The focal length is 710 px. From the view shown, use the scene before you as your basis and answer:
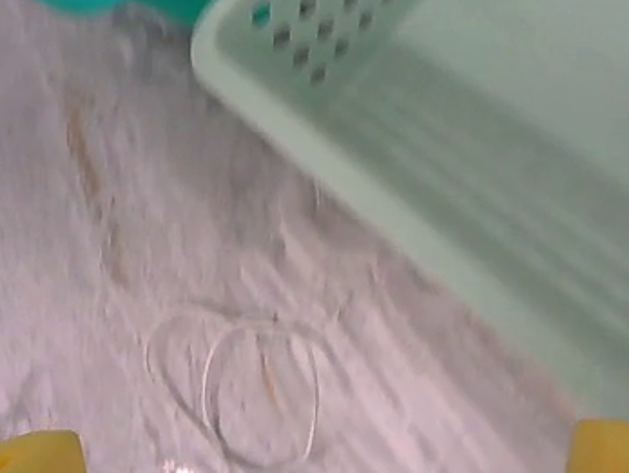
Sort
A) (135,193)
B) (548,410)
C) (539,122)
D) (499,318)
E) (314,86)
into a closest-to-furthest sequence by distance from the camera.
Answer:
(499,318) → (548,410) → (539,122) → (314,86) → (135,193)

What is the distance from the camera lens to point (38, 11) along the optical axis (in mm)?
395

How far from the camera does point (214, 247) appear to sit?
0.31 m

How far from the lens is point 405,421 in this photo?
0.26 m

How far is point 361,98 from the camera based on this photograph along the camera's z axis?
0.29m

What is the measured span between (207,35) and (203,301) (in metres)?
0.12

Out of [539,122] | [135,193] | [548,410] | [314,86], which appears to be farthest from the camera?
[135,193]

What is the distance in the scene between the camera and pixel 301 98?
281 millimetres

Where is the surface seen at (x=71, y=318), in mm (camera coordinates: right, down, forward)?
(-112, 37, 329)

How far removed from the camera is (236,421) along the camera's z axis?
0.928 ft

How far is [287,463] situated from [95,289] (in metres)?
0.12

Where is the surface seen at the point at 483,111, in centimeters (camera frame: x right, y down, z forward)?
(6.5, -4.8, 27.0)

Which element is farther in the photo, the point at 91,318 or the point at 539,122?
the point at 91,318

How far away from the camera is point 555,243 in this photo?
0.25 m

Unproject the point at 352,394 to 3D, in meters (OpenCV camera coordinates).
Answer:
(0.014, 0.058, 0.267)

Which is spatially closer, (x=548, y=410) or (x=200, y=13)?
(x=548, y=410)

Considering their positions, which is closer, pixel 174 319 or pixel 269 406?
pixel 269 406

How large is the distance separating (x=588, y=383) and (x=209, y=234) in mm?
188

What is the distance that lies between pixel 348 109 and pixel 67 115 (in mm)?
160

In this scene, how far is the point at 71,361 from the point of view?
323mm

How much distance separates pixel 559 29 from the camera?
26.6 cm

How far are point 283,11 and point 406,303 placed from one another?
116 millimetres
